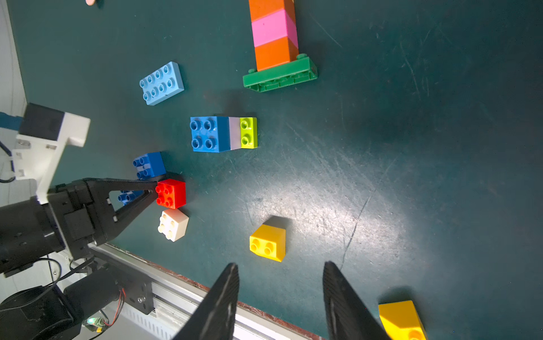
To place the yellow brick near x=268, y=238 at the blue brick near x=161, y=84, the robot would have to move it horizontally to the left in the image.
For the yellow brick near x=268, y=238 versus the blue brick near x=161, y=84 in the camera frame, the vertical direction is down.
